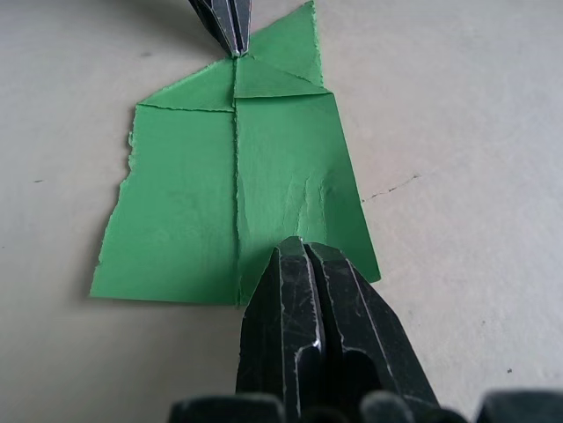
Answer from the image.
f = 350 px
Measured from the camera, the closer of the spot at (x=142, y=285) and the spot at (x=505, y=101) is the spot at (x=142, y=285).
Measured from the camera, the closer of the spot at (x=290, y=155) and the spot at (x=69, y=23) is the spot at (x=290, y=155).
The range from the camera to the spot at (x=173, y=273) is 10.0 cm.
